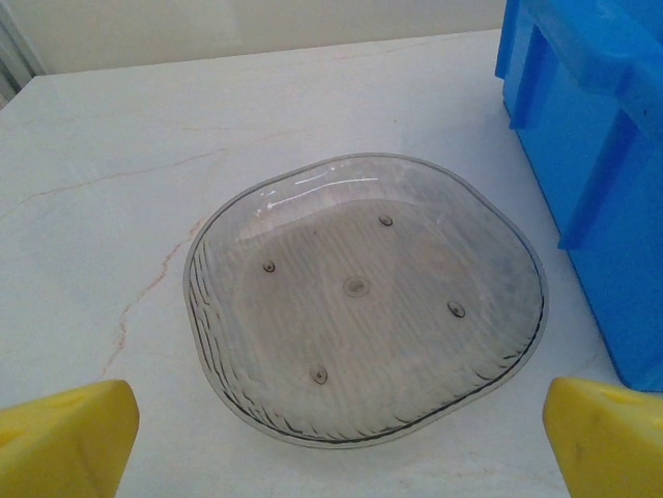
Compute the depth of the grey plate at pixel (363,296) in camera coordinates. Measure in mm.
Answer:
roughly 188 mm
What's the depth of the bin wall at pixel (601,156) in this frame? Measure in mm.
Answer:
roughly 142 mm
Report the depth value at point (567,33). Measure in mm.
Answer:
roughly 139 mm
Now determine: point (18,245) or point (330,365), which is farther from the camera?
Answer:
point (18,245)
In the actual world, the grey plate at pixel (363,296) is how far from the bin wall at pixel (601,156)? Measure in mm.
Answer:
roughly 108 mm
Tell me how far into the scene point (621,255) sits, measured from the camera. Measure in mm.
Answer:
roughly 143 mm
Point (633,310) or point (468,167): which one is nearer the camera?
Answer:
point (633,310)
